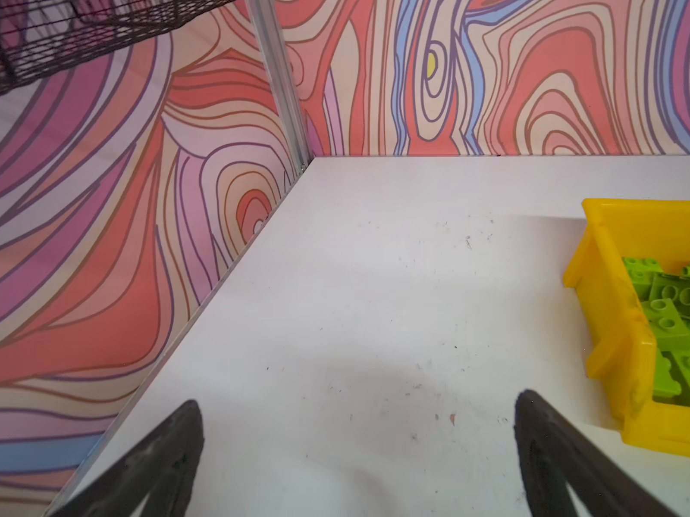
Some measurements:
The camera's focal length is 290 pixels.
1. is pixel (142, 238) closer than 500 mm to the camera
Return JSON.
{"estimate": true}
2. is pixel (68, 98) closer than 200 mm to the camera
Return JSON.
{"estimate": false}
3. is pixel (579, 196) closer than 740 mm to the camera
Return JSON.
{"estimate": true}
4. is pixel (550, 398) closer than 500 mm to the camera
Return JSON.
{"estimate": true}
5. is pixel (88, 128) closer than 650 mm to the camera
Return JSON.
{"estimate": true}
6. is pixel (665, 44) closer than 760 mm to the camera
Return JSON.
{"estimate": true}
